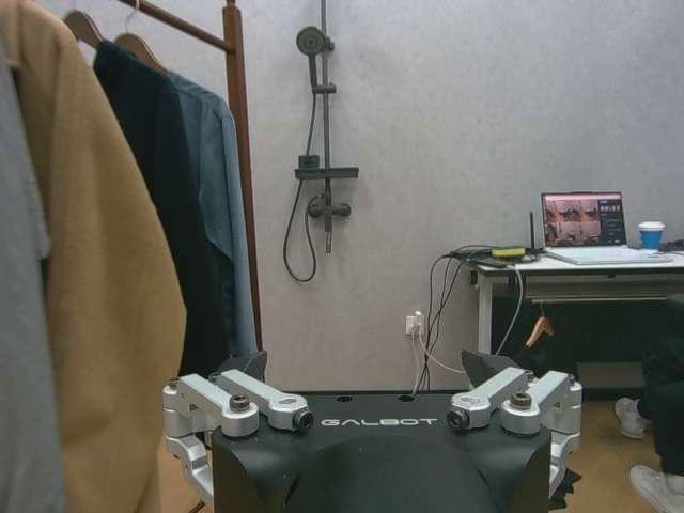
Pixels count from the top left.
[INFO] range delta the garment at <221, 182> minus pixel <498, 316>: -3.2 feet
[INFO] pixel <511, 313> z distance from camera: 5.4 feet
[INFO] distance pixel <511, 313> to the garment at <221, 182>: 4.3 feet
